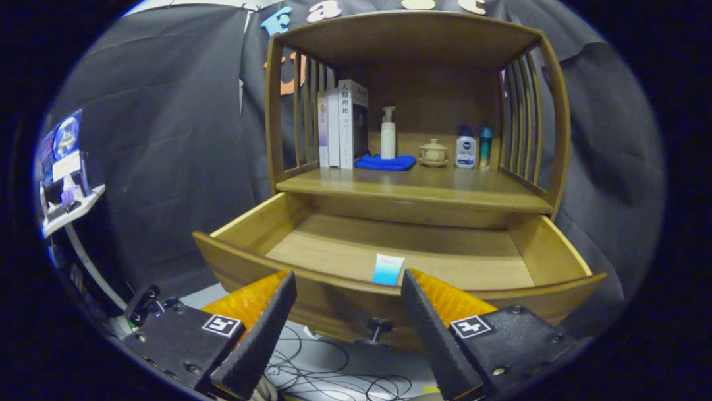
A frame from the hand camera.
Question: Which of the two, the blue cloth at (386, 162) or the dark drawer knob at (379, 327), is further from the camera? Answer in a sentence.
Answer: Between the dark drawer knob at (379, 327) and the blue cloth at (386, 162), the one that lies farther from the camera is the blue cloth.

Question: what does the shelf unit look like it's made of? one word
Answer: wood

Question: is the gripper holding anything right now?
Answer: no, nothing between its jaws

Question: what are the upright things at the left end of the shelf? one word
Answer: books

Question: The small lidded cup at (433, 152) to the spot at pixel (326, 131), how far in m? Answer in a sentence.
Answer: From the small lidded cup at (433, 152) to the spot at pixel (326, 131) it is 0.295 m.

Question: Does the white pump bottle at (388, 134) appear closer to the camera than the spot at pixel (254, 92) in this picture? (Y/N)
Answer: Y.

Question: What's the distance between the white pump bottle at (388, 134) and the countertop stand books at (342, 124) in m? Answer in a sentence.
Answer: A string stretched from the white pump bottle at (388, 134) to the countertop stand books at (342, 124) would measure 0.151 m.

